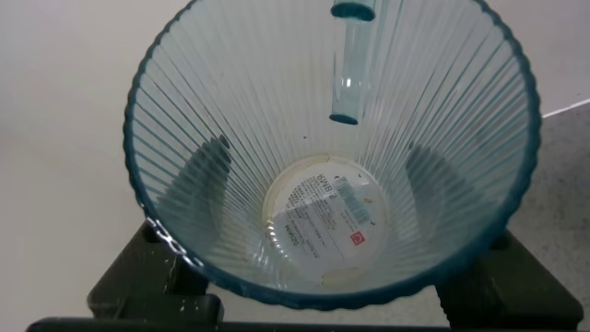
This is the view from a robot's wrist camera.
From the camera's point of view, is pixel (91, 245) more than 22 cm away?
yep
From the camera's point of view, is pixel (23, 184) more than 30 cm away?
yep
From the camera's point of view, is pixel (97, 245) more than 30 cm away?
yep
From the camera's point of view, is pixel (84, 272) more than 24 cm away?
yep
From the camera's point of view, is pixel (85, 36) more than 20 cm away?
yep
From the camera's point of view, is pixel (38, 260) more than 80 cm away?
nope
